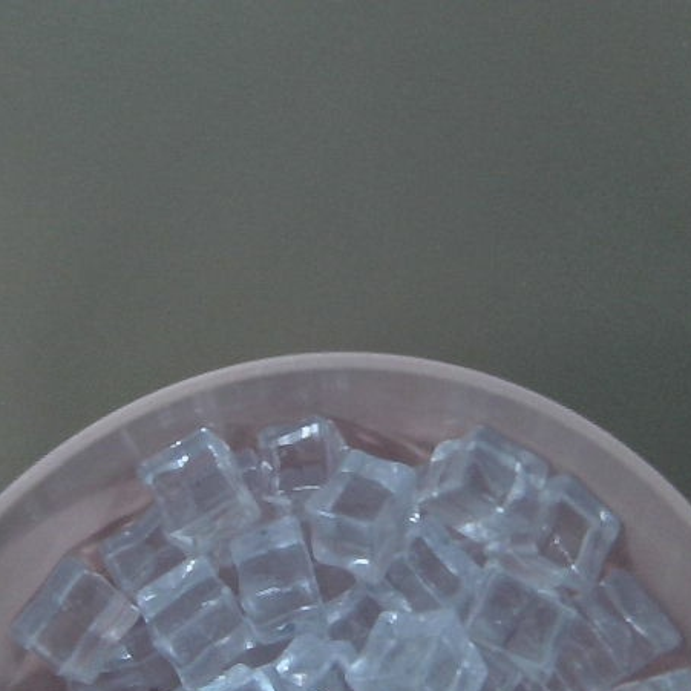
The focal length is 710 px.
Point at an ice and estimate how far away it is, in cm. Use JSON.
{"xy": [72, 624], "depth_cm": 18.8}
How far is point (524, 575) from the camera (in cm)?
18.3
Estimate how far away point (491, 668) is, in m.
0.184
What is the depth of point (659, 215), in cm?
26.1
